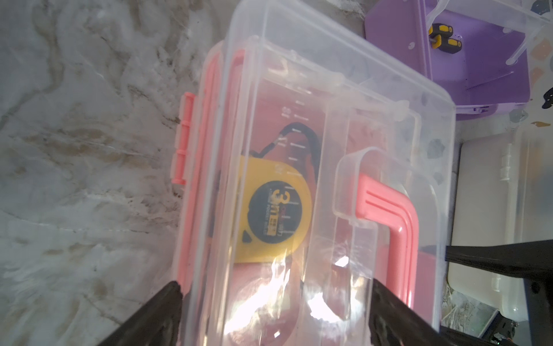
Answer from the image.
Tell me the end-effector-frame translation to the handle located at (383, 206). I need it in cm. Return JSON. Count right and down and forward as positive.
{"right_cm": 5.2, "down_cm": -3.6, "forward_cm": 1.4}

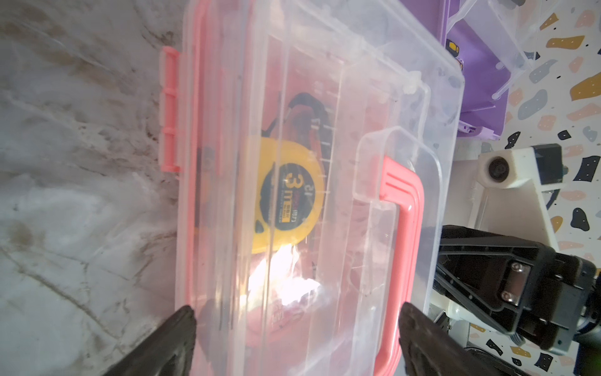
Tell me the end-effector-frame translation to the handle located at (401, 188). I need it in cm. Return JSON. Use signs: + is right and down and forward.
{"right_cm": 6.3, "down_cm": -3.3, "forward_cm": 5.2}

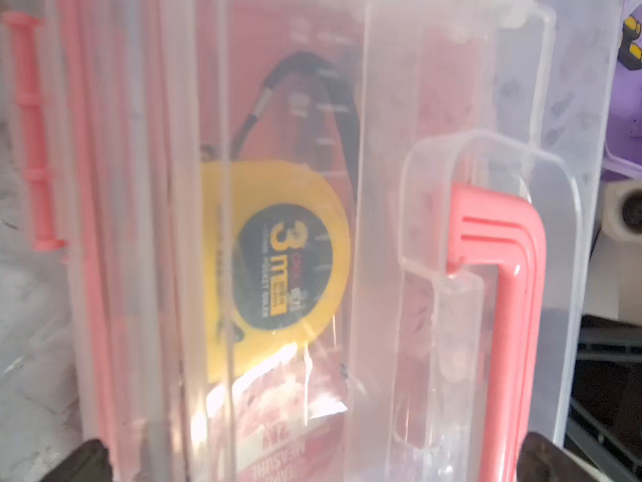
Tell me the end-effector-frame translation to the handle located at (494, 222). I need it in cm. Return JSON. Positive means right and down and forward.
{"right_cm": 5.3, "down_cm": -3.5, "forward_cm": 4.4}

